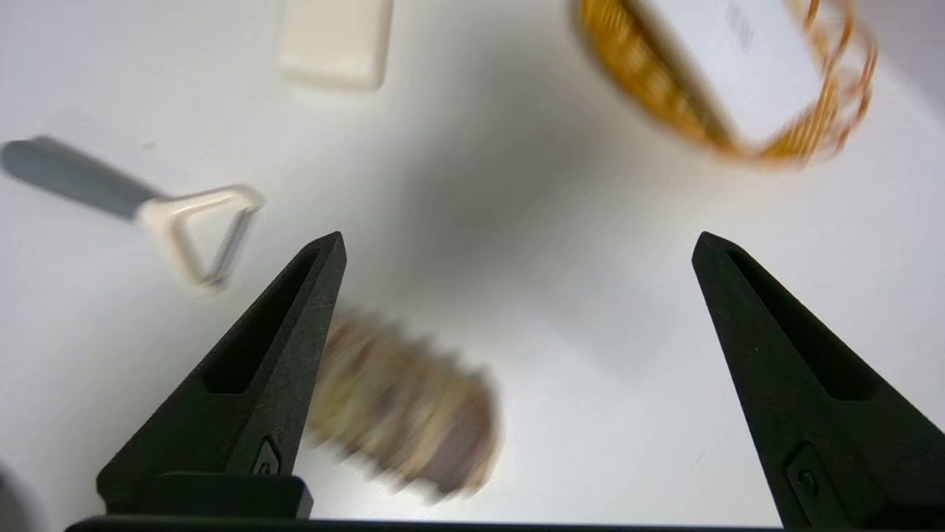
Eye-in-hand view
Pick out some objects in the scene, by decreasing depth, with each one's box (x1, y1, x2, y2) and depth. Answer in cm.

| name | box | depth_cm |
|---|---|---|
| yellow wicker basket | [580, 0, 878, 166] | 31.5 |
| white eraser | [278, 0, 392, 90] | 28.2 |
| white eraser | [627, 0, 823, 149] | 27.4 |
| gray vegetable peeler | [0, 137, 264, 292] | 27.4 |
| brown striped hair clip | [308, 310, 498, 496] | 25.8 |

